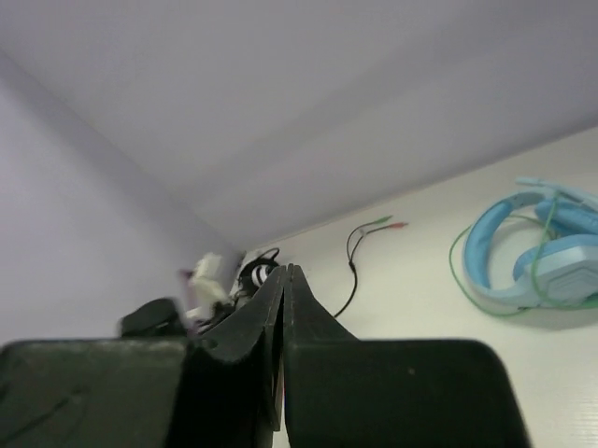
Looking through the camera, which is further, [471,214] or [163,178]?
[163,178]

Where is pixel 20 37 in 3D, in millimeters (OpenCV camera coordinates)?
(-636, -428, 828)

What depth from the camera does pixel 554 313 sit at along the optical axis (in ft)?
1.561

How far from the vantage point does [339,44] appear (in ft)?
2.142

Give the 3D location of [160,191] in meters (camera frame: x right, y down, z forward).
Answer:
(-0.406, -0.101, 1.064)

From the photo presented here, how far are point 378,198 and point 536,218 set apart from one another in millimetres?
360

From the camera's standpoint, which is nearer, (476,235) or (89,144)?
(476,235)

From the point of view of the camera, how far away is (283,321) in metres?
0.090

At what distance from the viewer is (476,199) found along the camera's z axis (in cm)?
69.0

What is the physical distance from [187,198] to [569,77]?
3.034 feet

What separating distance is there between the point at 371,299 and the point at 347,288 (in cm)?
7.1

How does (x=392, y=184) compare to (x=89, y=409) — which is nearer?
(x=89, y=409)

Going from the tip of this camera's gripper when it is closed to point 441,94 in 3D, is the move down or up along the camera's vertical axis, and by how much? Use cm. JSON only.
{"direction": "up", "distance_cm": 26.0}

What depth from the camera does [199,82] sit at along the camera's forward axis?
2.584ft

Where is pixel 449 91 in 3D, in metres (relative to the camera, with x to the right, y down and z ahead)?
(0.269, -0.245, 0.661)

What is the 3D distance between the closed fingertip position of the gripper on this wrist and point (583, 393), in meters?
0.440

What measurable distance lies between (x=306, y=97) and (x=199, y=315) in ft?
1.588

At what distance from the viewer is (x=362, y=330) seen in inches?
26.07

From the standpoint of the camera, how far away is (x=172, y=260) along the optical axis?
1030 millimetres

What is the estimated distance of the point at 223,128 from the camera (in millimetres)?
860

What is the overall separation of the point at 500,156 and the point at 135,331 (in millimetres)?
706

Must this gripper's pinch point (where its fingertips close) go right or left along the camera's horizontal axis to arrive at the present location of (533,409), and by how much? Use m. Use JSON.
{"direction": "right", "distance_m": 0.276}

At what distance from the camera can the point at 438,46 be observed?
0.613 meters

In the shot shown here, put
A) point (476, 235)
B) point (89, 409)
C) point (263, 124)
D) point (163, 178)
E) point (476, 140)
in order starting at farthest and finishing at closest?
point (163, 178) → point (263, 124) → point (476, 140) → point (476, 235) → point (89, 409)

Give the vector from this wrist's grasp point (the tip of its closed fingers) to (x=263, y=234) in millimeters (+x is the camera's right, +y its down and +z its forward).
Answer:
(-105, 5, 958)

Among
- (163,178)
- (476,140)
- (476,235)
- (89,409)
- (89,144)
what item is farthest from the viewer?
(163,178)

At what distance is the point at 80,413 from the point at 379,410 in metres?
0.024
